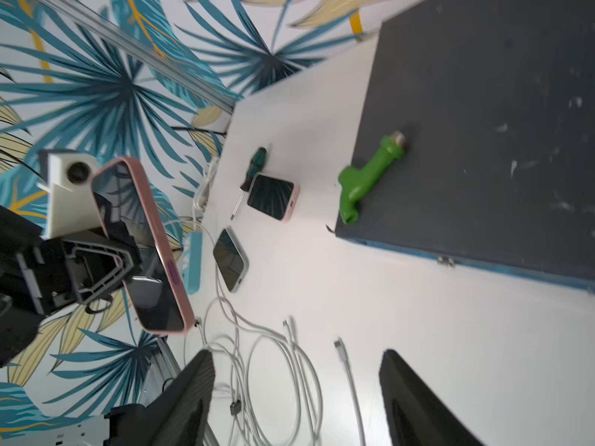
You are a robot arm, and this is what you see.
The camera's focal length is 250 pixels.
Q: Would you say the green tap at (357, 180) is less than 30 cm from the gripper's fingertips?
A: Yes
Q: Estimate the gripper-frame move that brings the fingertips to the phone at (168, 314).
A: 11.7 cm left, 8.7 cm down, 10.5 cm forward
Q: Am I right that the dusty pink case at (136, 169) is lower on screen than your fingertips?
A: No
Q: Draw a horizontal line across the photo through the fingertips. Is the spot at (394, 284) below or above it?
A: Above
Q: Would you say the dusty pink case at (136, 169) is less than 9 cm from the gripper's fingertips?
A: No
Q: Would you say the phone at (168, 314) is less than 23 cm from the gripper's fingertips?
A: Yes
